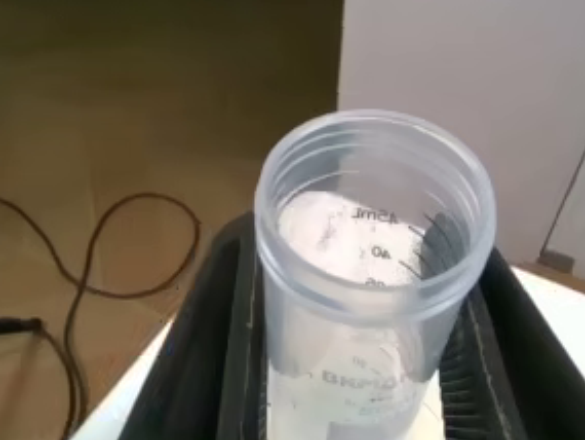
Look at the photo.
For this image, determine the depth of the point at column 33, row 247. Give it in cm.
136.0cm, roughly.
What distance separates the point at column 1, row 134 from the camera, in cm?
About 162.5cm from the camera.
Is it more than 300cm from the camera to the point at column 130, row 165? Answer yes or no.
no
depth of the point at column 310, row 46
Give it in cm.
It's roughly 188.5cm from the lens.
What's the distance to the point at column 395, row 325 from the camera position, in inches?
About 3.7in from the camera.
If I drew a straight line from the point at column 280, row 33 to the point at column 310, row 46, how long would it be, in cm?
It comes to 10.8cm.
